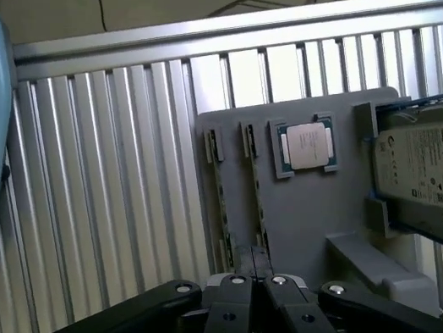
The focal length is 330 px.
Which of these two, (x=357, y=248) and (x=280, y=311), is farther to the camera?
(x=357, y=248)

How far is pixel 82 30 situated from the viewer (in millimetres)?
1236

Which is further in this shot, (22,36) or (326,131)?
(22,36)

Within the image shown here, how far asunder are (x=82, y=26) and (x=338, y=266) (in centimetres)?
126.3

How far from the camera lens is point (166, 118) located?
1.132 ft

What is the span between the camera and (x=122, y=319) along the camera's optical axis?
0.088 meters

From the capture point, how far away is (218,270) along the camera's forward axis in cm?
35.2

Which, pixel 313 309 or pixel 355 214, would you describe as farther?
pixel 355 214

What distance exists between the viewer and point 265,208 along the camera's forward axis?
341 millimetres

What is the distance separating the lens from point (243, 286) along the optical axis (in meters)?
0.107

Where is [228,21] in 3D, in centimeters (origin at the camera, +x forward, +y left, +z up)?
(33.7, -0.7, 14.9)

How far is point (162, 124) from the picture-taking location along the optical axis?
1.134 feet

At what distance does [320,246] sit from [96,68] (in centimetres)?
29.6

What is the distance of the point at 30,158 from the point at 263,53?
26.9 cm

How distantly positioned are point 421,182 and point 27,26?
1.432 m

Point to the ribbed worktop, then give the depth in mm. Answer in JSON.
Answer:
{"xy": [124, 167], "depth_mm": 354}

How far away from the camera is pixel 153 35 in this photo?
1.109 ft

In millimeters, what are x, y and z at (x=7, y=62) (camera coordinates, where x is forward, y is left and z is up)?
(305, 198, 96)
